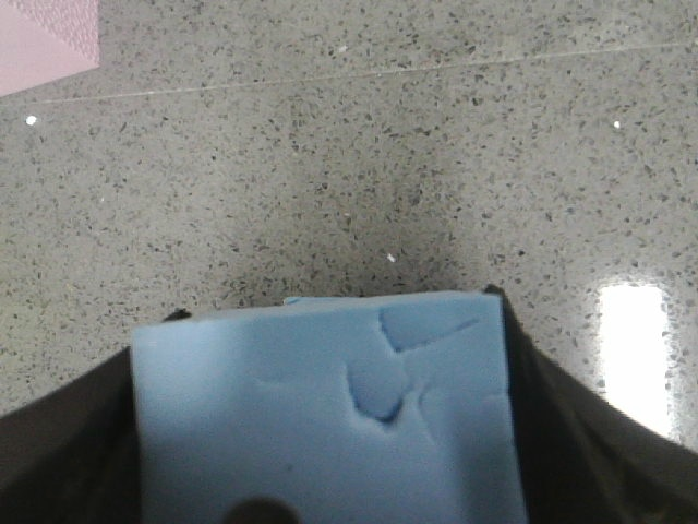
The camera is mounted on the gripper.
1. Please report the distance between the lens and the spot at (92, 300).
9.7in
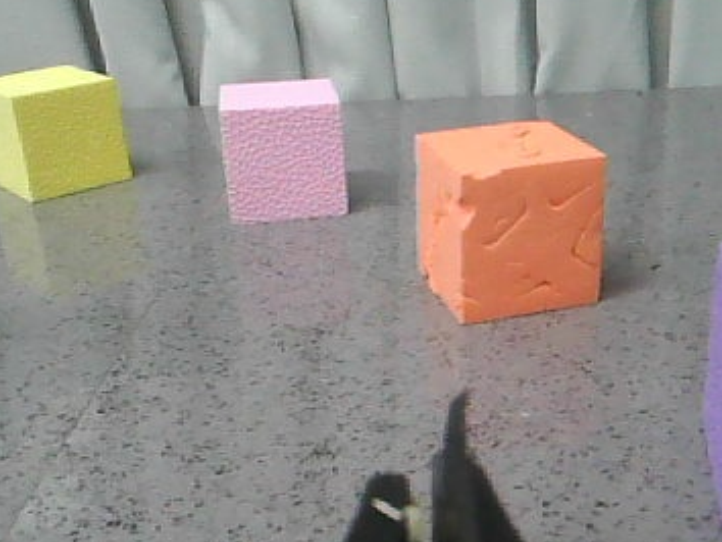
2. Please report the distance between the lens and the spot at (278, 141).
19.7in
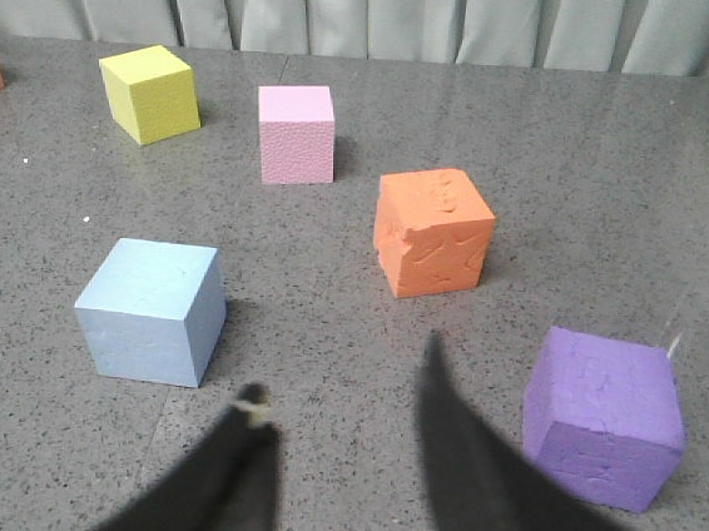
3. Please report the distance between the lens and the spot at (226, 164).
21.1in
